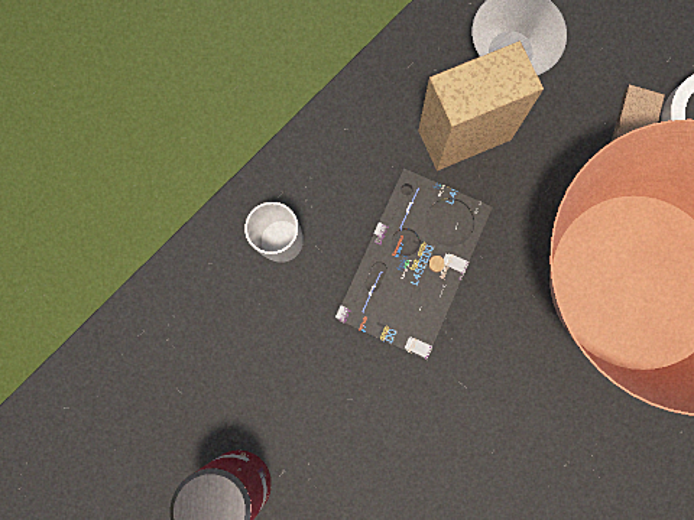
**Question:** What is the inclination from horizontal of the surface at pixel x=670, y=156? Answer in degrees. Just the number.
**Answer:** 75

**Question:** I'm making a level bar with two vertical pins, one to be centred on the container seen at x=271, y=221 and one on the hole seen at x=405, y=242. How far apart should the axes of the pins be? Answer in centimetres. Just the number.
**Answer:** 13

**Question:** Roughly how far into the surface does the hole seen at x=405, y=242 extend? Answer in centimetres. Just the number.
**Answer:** 1

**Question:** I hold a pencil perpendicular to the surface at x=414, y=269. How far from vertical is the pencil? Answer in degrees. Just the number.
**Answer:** 0

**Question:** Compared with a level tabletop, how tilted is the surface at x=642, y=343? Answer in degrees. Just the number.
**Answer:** 0

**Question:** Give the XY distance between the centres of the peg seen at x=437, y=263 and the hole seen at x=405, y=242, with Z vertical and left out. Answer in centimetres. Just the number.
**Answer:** 4

